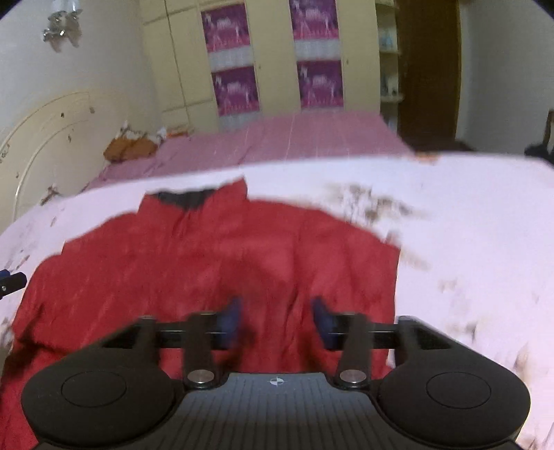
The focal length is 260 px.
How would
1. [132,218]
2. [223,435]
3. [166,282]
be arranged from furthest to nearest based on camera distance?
1. [132,218]
2. [166,282]
3. [223,435]

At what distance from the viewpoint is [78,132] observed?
3.689 feet

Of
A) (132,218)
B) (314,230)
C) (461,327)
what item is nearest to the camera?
(461,327)

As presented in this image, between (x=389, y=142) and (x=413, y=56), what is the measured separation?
1697 millimetres

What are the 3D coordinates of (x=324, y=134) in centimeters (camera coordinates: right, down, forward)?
(25.5, -59.6, 134.7)

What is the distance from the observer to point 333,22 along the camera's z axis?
1517mm

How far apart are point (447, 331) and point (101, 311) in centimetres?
36.3

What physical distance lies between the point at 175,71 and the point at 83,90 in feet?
3.139

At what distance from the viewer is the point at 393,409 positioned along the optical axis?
0.153 feet

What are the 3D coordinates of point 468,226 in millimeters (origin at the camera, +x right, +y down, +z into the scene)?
(275, -22, 300)

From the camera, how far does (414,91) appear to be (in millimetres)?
2093

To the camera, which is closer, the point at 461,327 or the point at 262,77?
the point at 461,327

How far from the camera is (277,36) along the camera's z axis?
5.376 ft

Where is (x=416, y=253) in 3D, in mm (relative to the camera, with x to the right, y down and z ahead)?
(164, 14, 277)

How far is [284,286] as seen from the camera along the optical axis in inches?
9.50

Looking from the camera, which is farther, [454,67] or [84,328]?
[454,67]

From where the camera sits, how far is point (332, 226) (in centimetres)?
31.0

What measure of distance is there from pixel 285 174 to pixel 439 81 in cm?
276.2

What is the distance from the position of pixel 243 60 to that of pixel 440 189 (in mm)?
2087

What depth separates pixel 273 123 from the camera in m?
1.629

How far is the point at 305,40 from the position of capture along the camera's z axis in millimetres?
1647

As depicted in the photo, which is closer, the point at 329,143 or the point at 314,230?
the point at 314,230

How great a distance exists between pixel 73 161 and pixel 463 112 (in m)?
3.607
